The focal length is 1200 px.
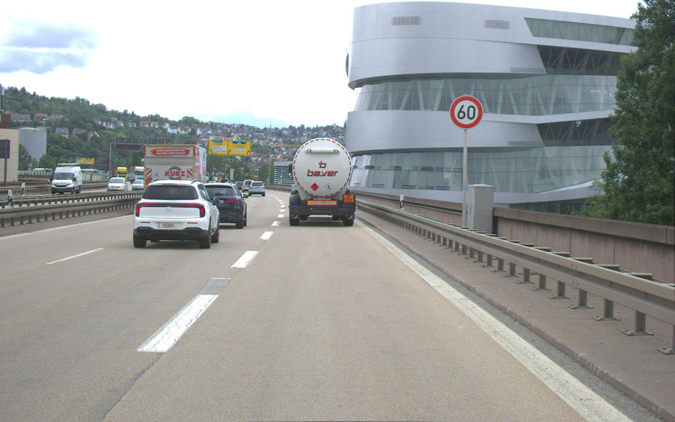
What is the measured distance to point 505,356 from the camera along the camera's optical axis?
1120 centimetres

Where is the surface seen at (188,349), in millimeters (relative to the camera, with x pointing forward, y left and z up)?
(11582, 1407, -1361)

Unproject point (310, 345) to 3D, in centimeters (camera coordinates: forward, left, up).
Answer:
(1193, 24, -136)

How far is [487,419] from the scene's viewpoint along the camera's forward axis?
8194mm

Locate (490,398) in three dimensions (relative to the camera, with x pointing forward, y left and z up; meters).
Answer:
(8.94, -1.15, -1.42)

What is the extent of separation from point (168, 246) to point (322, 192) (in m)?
15.3

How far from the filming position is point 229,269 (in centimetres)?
2259

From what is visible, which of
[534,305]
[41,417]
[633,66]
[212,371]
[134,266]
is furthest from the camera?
[633,66]

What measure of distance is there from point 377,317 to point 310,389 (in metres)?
5.24

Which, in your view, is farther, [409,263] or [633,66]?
[633,66]

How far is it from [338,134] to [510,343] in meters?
33.0

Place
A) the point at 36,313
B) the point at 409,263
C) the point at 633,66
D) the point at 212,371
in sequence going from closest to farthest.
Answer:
the point at 212,371
the point at 36,313
the point at 409,263
the point at 633,66

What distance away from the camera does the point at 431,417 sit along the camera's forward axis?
818 centimetres

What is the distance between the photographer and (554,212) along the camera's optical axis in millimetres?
22910

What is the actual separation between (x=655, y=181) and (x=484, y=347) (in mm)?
36392

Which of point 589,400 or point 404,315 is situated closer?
point 589,400

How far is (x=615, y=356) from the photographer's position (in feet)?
35.4

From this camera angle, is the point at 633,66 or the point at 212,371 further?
the point at 633,66

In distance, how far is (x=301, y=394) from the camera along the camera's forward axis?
9.04 meters

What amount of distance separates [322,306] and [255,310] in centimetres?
106

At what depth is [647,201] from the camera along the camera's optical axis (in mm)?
46568

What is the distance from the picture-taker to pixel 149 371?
10.1m

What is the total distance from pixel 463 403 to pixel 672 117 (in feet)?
127
